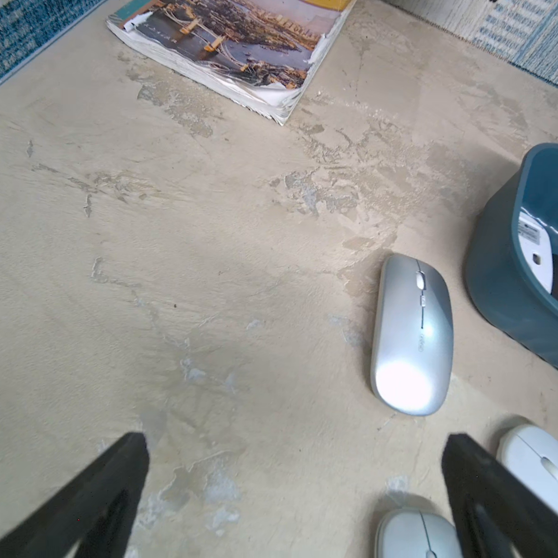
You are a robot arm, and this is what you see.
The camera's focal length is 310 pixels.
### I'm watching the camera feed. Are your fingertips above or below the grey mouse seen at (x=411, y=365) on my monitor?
The fingertips appear below the grey mouse seen at (x=411, y=365) in the shot.

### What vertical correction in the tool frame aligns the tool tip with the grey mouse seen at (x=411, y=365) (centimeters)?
For the arm to point straight at the grey mouse seen at (x=411, y=365), its up/down shift in the tool frame is 5.2 cm down.

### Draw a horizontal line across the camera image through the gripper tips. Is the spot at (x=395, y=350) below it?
No.

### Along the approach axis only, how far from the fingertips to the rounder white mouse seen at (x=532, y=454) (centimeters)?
6.9 cm from the fingertips.

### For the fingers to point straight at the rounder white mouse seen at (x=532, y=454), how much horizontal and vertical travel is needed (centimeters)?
The offset is 15.2 cm to the right and 10.4 cm down.

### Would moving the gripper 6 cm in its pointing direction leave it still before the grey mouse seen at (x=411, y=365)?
yes

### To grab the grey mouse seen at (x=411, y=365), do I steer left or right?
Hmm, right.

